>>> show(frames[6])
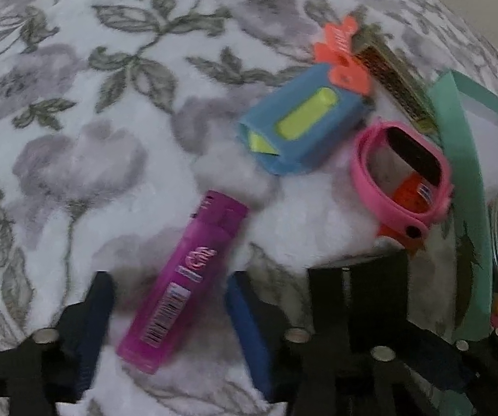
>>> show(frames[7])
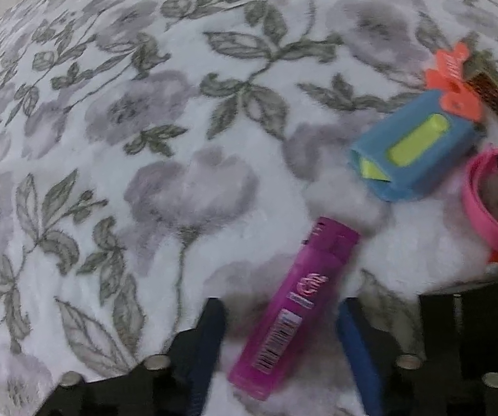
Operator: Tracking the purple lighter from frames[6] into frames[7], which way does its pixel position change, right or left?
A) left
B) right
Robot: B)
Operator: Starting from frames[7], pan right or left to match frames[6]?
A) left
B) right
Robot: B)
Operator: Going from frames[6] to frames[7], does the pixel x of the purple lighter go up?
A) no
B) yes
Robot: B)
